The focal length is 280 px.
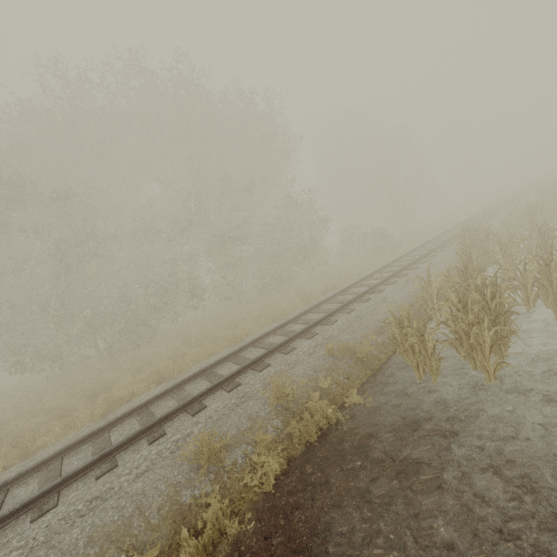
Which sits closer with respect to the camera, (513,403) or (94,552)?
(94,552)

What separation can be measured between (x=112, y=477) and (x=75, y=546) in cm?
112

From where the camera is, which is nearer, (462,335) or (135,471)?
(135,471)

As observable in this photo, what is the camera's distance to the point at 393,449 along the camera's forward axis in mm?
4719

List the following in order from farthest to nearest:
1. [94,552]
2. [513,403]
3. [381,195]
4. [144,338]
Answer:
[381,195], [144,338], [513,403], [94,552]

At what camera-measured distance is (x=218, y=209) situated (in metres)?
19.2

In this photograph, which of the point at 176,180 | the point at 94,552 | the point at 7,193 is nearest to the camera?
the point at 94,552

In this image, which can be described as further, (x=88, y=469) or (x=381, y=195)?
(x=381, y=195)

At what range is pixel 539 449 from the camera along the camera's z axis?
3967mm

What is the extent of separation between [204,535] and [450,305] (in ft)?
19.9

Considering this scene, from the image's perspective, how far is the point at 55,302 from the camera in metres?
16.3

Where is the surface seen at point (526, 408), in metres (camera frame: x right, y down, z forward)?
(4.18, 2.19, 4.68)

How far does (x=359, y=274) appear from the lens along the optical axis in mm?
16344

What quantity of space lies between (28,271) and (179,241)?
324 inches

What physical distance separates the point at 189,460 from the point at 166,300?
14.0 m

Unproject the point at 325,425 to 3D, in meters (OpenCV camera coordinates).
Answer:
(0.97, 3.06, 5.80)

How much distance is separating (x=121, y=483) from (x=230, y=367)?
3891 millimetres

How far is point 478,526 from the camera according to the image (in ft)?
10.9

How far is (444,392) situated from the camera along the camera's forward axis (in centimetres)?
565

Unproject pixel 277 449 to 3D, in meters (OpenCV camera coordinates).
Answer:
(-0.02, 3.14, 5.11)

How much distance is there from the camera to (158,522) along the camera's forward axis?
4375 mm

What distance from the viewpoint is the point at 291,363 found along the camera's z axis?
7.69 m
